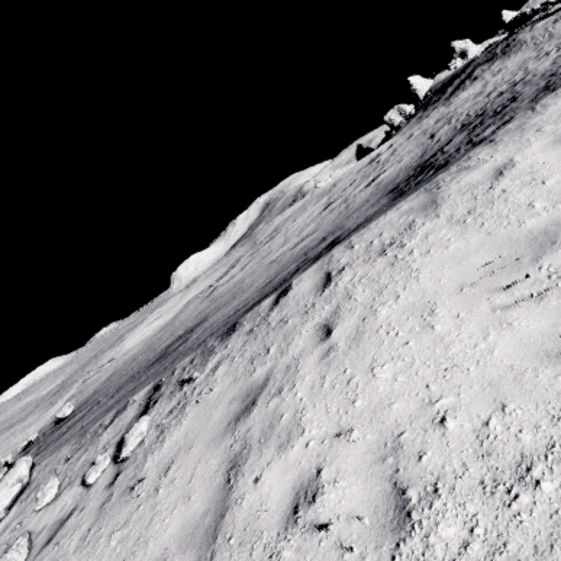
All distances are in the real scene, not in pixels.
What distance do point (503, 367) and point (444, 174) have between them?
558 cm

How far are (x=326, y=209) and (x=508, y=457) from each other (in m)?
19.1

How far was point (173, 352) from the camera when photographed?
12.6 metres

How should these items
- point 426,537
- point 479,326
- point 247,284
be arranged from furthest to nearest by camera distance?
point 247,284 > point 479,326 > point 426,537

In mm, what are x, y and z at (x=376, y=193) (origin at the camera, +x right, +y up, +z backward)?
(3232, 2944, -15980)

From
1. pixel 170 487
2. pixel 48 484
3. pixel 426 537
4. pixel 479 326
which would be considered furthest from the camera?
pixel 48 484

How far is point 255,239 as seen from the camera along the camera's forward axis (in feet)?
94.3

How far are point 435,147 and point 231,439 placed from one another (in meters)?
14.0

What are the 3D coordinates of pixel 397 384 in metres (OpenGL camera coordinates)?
(1.19, -1.08, -4.79)

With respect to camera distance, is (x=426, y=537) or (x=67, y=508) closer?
(x=426, y=537)

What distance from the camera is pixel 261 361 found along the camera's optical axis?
273 inches

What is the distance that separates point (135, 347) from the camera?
846 inches

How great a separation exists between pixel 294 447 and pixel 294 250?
12078 mm

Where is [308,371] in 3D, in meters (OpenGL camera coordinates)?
(0.34, -1.18, -5.95)

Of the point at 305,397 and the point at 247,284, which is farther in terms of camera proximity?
the point at 247,284

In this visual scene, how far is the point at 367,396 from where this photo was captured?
4915 millimetres

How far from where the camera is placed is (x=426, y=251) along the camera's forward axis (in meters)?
6.62

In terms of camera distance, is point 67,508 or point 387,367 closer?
point 387,367

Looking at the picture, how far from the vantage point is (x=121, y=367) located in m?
18.7

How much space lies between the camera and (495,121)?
1256cm

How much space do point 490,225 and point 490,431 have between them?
133 inches

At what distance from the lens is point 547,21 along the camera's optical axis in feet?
92.8

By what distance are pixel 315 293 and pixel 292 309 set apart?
47cm
